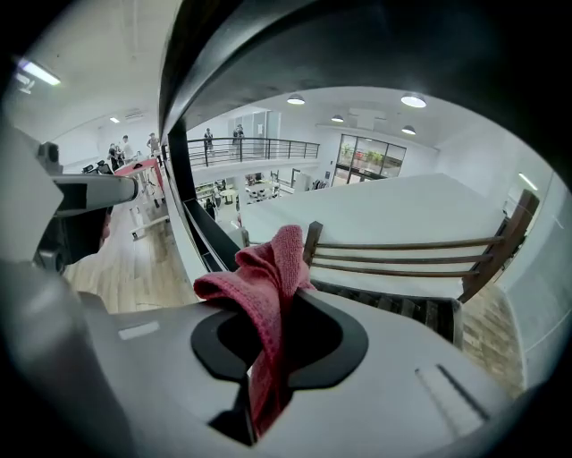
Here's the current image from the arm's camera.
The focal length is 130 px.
Input: How far back from the lens is the spot at pixel (184, 278) in metres? Leave out the unit.
Output: 0.81
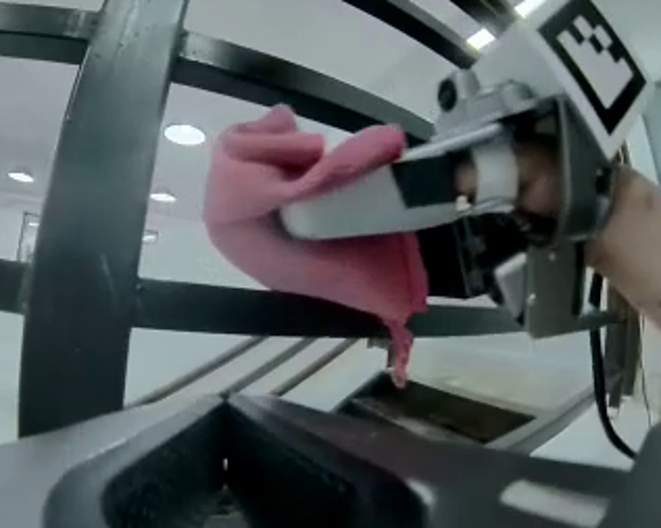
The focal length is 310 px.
Input: How far back from the lens is the post at (109, 174) in metres? Leave out the unit.
Output: 0.14
